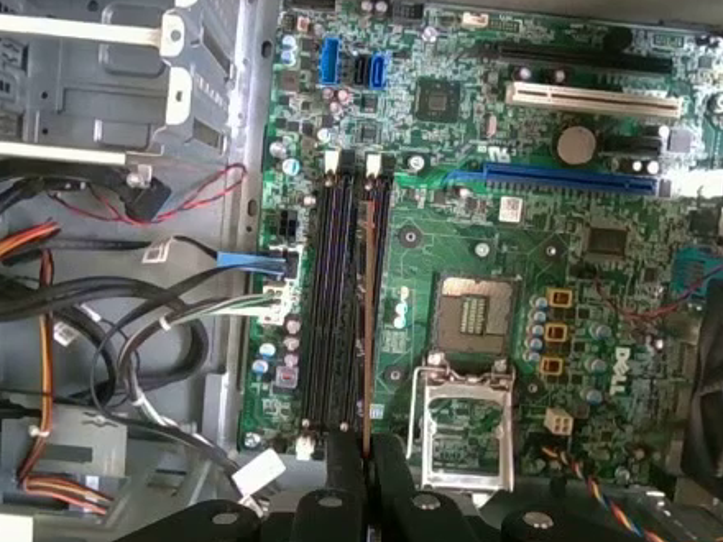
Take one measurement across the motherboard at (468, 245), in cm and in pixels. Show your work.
Real size ≈ 23.6 cm
Opposite edges: (259, 225), (708, 269)
Apparent size = √((708 - 259)² + (269 - 225)²) = 451 px
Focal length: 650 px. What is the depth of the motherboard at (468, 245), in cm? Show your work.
Depth = focal length · real size / apparent size = 650 · 23.6 / 451 = 34.0 cm
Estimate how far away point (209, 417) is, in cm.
35.3
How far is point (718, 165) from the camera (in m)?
0.34
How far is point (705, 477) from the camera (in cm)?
28.5
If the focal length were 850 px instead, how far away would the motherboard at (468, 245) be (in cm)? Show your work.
Depth = focal length · real size / apparent size = 850 · 23.6 / 451 = 44.5 cm
